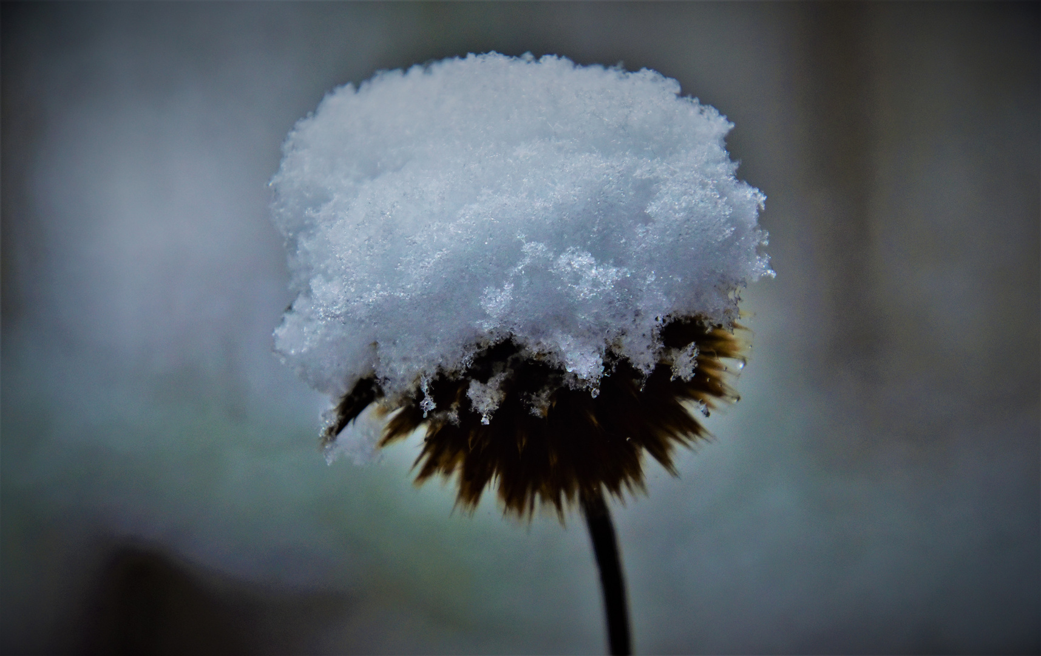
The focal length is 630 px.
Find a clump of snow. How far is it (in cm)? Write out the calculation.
Position in the image: (505, 220)
Edges: (288, 245), (763, 199)
Size in pixels = √((763 − 288)² + (245 − 199)²) = 477 px
Actual size ≈ 3.0 cm
Distance = focal length × actual size / size in pixels = 630 × 3.0 / 477 = 4.0 cm
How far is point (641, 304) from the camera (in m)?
0.038
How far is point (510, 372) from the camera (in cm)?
4.0
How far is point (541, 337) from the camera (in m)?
0.038
